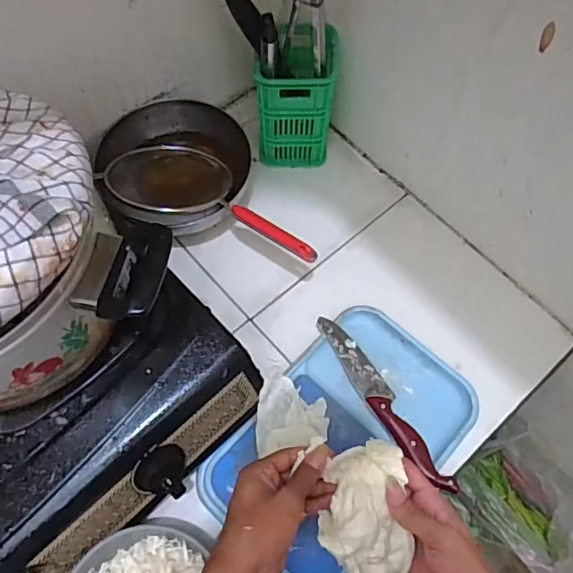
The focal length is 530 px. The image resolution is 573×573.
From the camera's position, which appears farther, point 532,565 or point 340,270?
point 532,565

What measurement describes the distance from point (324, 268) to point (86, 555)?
421 millimetres

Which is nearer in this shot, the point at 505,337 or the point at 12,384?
the point at 12,384

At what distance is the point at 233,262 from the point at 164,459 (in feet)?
0.93

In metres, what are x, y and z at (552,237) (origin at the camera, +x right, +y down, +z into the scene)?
(0.305, -0.056, 0.602)

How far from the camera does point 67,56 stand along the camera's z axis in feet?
1.96

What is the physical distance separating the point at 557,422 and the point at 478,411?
272mm

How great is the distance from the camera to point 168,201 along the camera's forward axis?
0.70 metres

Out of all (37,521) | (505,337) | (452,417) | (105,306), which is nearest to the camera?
(105,306)

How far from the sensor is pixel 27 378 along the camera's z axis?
16.30 inches

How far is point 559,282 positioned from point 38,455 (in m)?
0.60

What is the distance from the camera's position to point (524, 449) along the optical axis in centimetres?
96.3

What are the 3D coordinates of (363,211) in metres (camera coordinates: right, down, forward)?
(0.114, -0.112, 0.786)

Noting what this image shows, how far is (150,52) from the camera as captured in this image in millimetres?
670

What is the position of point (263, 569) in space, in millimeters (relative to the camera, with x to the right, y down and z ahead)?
(-18, 224, 416)

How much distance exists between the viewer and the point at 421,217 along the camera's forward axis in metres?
0.74

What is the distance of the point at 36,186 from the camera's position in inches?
13.40

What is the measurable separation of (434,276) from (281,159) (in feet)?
0.89

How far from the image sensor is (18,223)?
0.32m

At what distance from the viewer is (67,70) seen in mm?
603

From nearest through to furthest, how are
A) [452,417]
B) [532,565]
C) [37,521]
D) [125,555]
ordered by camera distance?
1. [37,521]
2. [125,555]
3. [452,417]
4. [532,565]

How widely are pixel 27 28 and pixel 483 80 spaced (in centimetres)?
47.5

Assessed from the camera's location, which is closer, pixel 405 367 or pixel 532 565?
pixel 405 367
